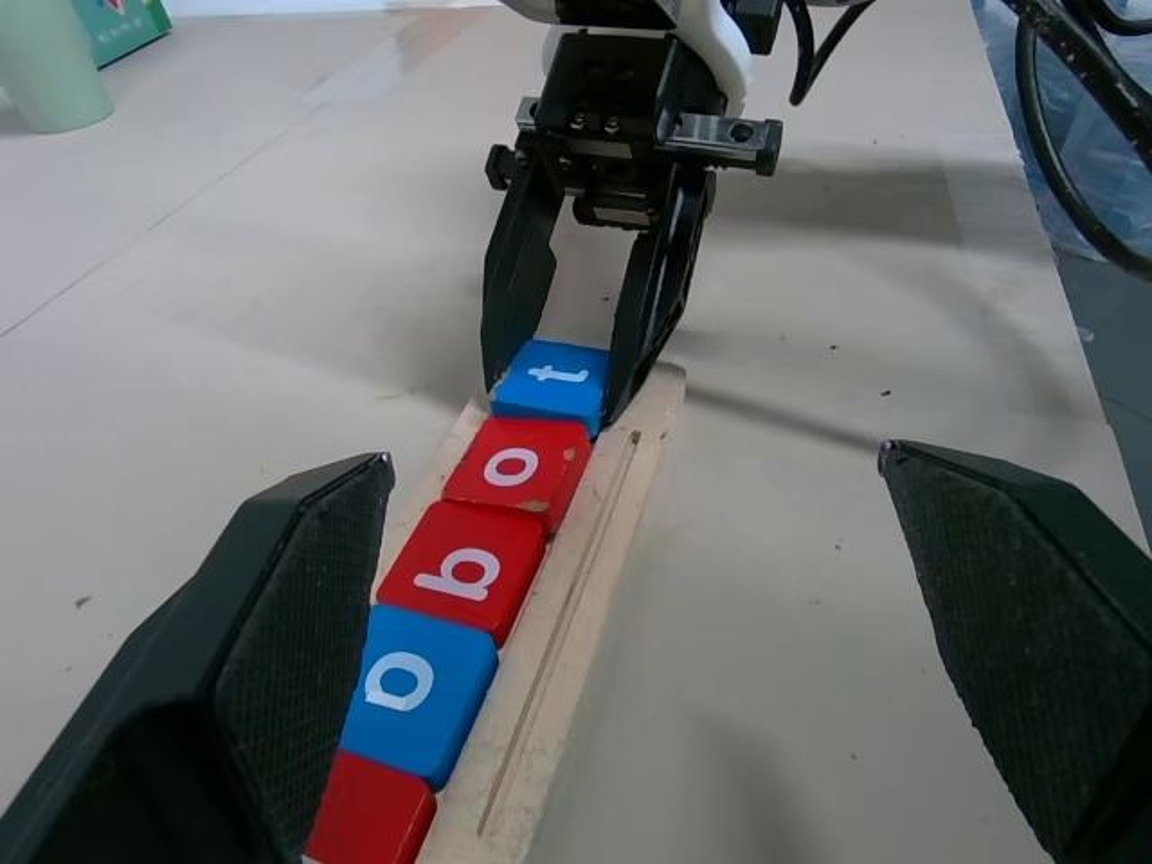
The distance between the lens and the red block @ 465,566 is 16.7 centimeters.
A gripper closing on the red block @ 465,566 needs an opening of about 3.2 centimeters.
